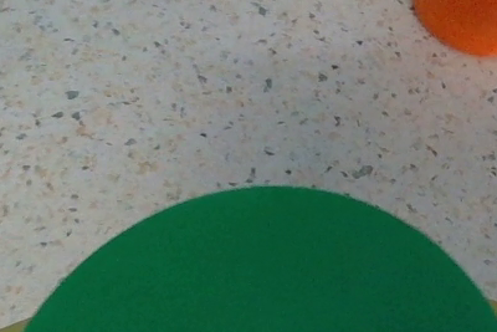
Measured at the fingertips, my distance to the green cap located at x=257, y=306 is 5.3 cm.
